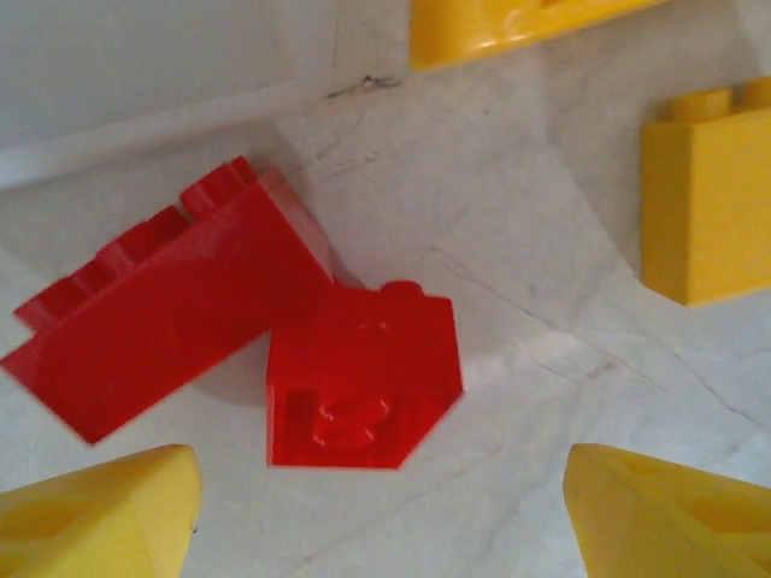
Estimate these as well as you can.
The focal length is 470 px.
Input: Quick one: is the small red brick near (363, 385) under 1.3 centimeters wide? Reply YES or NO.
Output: NO
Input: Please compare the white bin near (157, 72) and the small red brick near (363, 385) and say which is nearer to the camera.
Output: the white bin
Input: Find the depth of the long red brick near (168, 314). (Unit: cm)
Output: 7.0 centimeters
